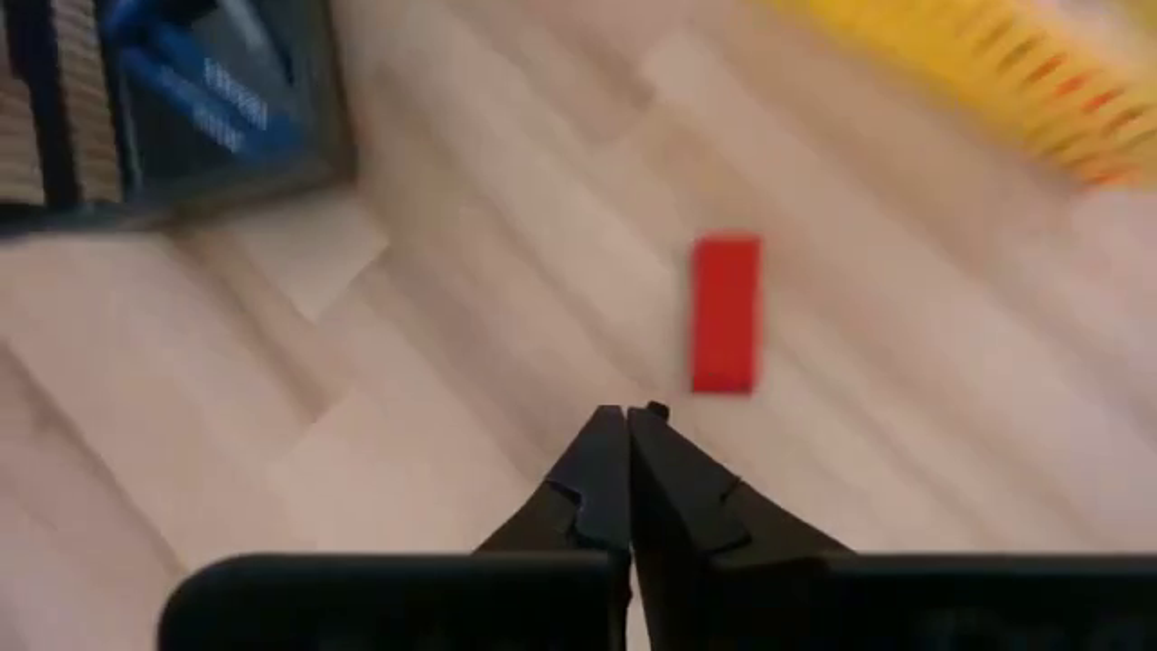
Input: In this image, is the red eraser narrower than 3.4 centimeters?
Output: yes
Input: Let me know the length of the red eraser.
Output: about 4.8 centimeters
